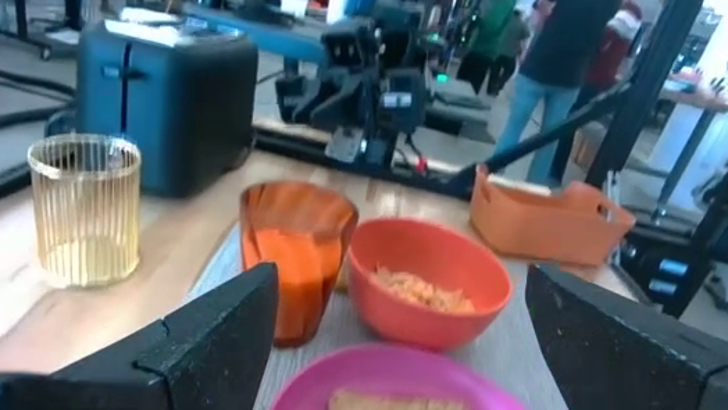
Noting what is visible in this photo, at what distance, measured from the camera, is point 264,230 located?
30.5cm

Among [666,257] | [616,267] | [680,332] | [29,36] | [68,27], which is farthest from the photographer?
[68,27]

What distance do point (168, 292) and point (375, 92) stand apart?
0.288 metres

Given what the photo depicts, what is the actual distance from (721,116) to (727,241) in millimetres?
3200

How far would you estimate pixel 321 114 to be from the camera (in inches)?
18.44

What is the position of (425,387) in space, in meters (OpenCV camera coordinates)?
(0.048, 0.140, 0.347)

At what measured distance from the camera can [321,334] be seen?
38.3cm

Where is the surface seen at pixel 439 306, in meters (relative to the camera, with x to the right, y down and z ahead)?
(0.068, 0.091, 0.406)

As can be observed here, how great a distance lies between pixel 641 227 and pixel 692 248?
3.23 inches

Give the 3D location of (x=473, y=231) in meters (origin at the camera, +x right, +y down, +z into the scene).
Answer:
(0.156, 0.038, 0.644)

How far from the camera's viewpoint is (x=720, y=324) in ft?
7.222

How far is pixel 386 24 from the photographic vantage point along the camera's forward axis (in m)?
0.534

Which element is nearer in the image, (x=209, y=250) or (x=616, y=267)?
(x=209, y=250)

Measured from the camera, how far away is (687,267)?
75.6 centimetres

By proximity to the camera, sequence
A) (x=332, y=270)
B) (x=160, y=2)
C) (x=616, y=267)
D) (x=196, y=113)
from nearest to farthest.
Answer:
(x=332, y=270), (x=196, y=113), (x=616, y=267), (x=160, y=2)

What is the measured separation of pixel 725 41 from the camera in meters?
3.618

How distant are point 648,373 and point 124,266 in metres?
0.410

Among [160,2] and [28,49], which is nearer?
[28,49]

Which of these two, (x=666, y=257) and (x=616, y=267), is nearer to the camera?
(x=616, y=267)

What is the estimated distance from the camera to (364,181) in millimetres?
717

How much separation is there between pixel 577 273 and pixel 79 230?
0.572 metres

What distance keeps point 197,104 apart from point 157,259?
177mm

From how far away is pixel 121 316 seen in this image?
34.8cm
